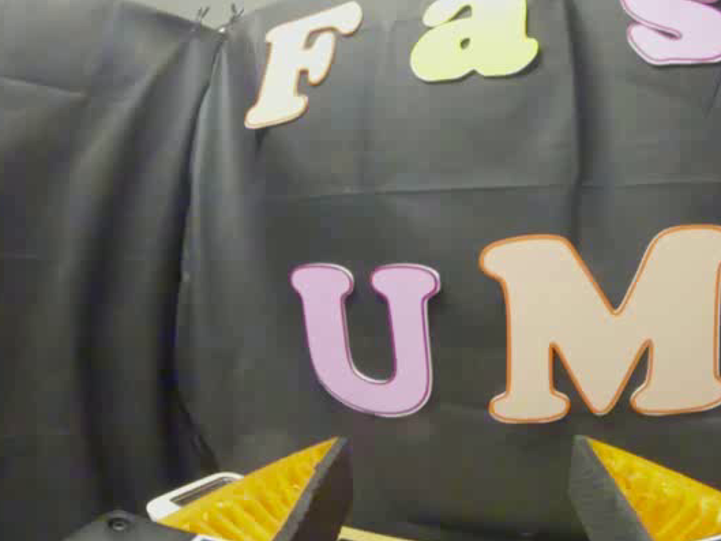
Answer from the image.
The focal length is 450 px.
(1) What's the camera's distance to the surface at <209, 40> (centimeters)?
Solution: Around 105.2 centimeters
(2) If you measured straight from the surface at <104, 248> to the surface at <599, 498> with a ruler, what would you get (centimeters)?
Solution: Around 98.2 centimeters
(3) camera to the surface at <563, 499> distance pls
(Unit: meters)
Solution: Around 0.581 meters
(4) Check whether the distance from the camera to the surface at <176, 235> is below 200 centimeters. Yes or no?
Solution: Yes
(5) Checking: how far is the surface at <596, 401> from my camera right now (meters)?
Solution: Around 0.556 meters
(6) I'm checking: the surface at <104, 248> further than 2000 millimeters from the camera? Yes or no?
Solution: No
